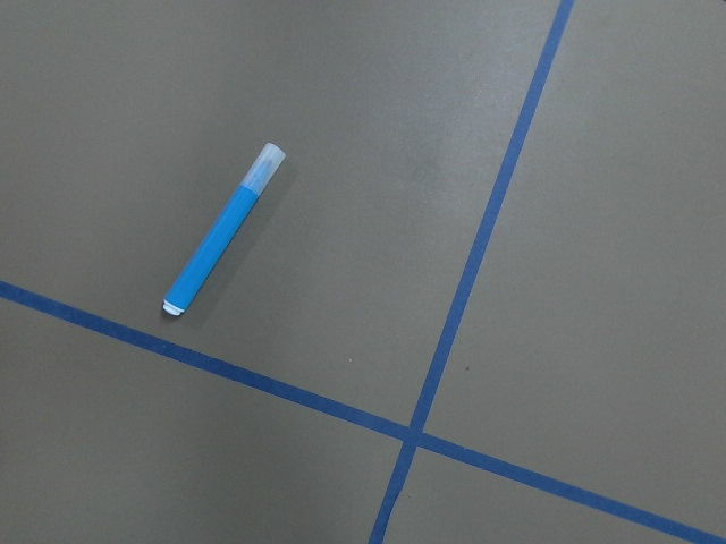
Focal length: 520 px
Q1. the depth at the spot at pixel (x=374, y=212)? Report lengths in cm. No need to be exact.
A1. 37 cm.

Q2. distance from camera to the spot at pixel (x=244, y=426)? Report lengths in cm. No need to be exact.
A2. 35 cm.

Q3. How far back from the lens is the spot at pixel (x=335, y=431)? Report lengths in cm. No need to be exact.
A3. 36 cm.

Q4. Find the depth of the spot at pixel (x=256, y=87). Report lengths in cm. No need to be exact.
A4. 37 cm.

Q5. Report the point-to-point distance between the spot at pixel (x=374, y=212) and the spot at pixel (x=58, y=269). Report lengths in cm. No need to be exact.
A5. 22 cm.

